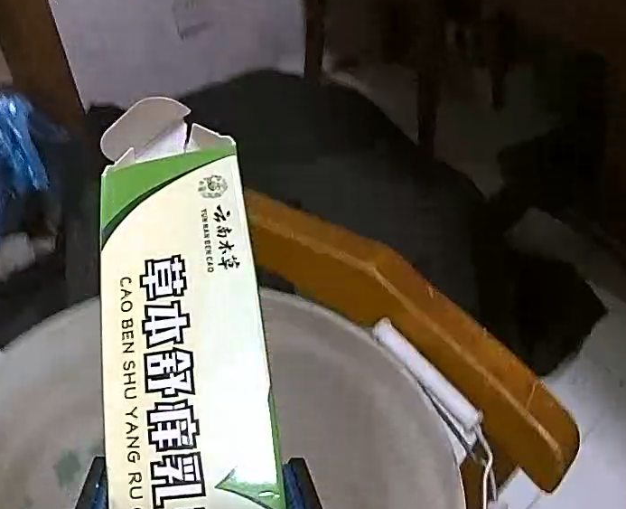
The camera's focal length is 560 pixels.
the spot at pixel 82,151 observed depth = 41.2 in
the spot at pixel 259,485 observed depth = 3.5 in
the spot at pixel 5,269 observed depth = 38.0 in
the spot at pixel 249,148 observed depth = 42.0 in
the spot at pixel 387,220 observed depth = 35.8 in
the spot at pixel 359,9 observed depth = 57.1 in
